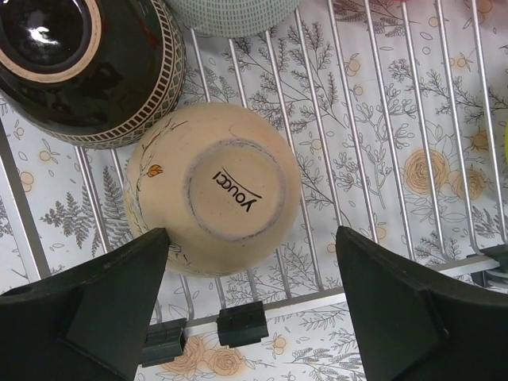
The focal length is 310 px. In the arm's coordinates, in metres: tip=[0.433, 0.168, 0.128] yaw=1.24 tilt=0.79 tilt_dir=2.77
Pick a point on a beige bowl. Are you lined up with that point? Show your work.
Beige bowl: at (212, 178)
Spot straight below the gripper: (251, 234)
Error right in the picture ≈ -0.018 m
Error up in the picture ≈ 0.027 m
Picture right, in the arm's axes = (cos(yaw), sin(yaw)) = (cos(1.24), sin(1.24)) = (0.325, 0.946)
Picture up, in the arm's axes = (-sin(yaw), cos(yaw)) = (-0.946, 0.325)
Move = error right · picture right + error up · picture up = -0.018 · (0.325, 0.946) + 0.027 · (-0.946, 0.325) = (-0.031, -0.008) m
New position = tip + move = (0.433, 0.168) + (-0.031, -0.008) = (0.402, 0.160) m
Length of the move = √((-0.031)² + (-0.008)²) = 0.032 m
Lined up (within 0.02 m)? 0.032 ≥ 0.02, so no
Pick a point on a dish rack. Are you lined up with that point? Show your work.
Dish rack: at (13, 194)
Spot straight below the gripper: (251, 234)
Error right in the picture ≈ -0.125 m
Error up in the picture ≈ 0.017 m
Picture right, in the arm's axes = (cos(yaw), sin(yaw)) = (cos(1.24), sin(1.24)) = (0.325, 0.946)
Picture up, in the arm's axes = (-sin(yaw), cos(yaw)) = (-0.946, 0.325)
Move = error right · picture right + error up · picture up = -0.125 · (0.325, 0.946) + 0.017 · (-0.946, 0.325) = (-0.057, -0.113) m
New position = tip + move = (0.433, 0.168) + (-0.057, -0.113) = (0.376, 0.055) m
Length of the move = √((-0.057)² + (-0.113)²) = 0.127 m
Lined up (within 0.02 m)? 0.127 ≥ 0.02, so no
